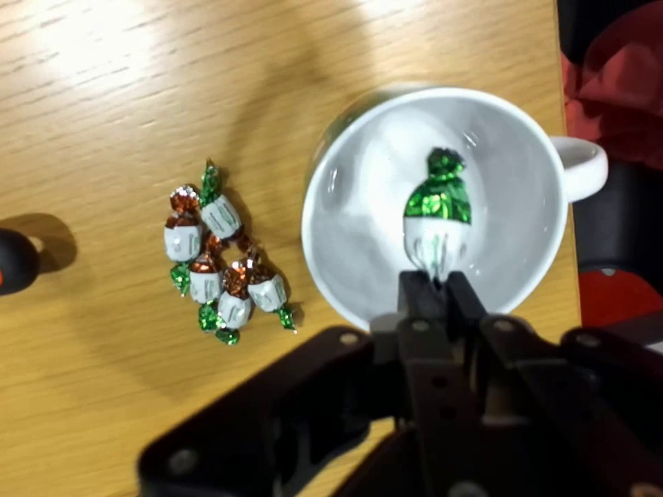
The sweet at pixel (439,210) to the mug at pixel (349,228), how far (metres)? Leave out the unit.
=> 0.101
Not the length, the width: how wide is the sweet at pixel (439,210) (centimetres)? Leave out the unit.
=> 2.4
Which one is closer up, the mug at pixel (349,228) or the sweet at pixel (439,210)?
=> sweet
